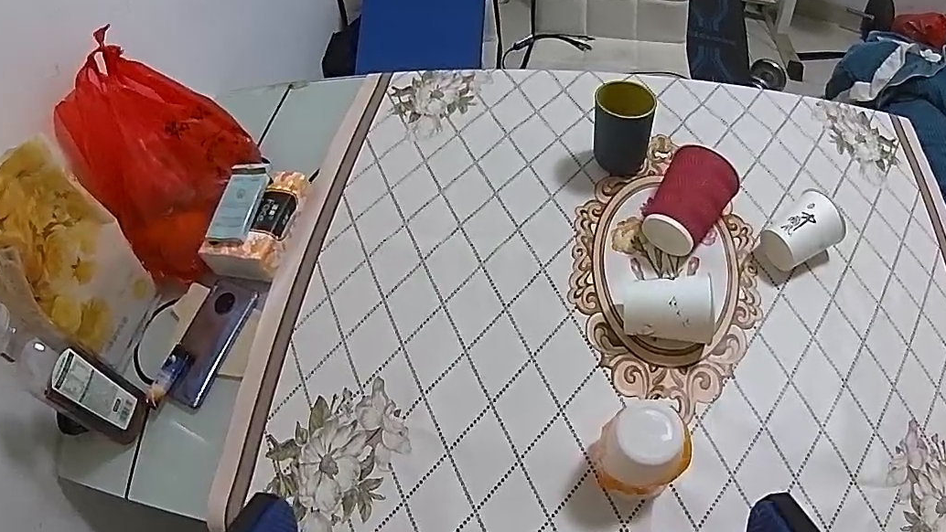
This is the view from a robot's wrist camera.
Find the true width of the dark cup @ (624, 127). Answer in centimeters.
Something like 6.7 cm.
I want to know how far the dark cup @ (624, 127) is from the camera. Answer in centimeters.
Around 58.9 cm.
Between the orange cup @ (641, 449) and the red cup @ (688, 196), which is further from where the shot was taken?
The red cup is the more distant one.
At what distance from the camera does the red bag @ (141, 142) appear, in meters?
Estimated at 0.527 m.
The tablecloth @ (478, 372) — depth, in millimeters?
About 555 mm.
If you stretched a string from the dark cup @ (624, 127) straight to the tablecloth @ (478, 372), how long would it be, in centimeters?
Around 31.3 cm.
